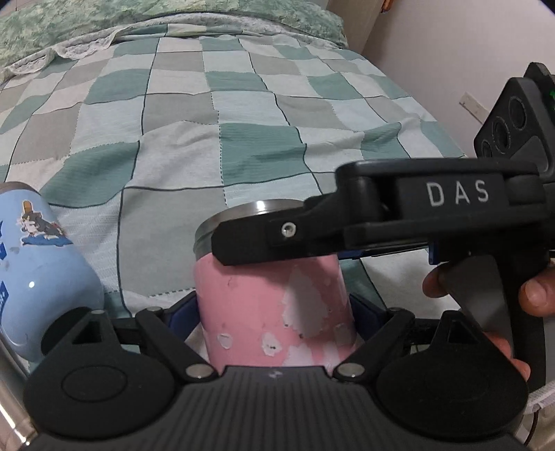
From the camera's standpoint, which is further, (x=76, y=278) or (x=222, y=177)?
(x=222, y=177)

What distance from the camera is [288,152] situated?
0.943 feet

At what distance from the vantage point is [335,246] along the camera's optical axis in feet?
0.227

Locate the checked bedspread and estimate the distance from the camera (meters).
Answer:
[243,139], 0.285 meters

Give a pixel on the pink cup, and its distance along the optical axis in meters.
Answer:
(266, 305), 0.099 meters

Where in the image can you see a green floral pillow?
(104, 24)

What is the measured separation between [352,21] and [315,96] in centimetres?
137.7

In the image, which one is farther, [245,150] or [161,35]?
[161,35]

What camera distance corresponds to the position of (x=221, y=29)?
1.646ft

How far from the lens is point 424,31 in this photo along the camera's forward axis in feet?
3.512

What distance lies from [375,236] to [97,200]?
234mm

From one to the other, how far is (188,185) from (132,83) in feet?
0.804

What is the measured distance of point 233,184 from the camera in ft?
0.803

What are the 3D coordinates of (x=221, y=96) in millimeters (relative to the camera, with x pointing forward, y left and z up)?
(334, 85, 194)

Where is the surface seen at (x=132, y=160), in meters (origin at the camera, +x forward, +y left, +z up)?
(0.225, 0.149, 0.071)

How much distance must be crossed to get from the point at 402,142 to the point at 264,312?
1.293ft

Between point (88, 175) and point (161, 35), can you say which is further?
point (161, 35)

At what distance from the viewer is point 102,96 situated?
0.275m

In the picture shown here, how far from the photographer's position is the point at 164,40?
0.428 m

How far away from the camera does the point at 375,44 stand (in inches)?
57.25
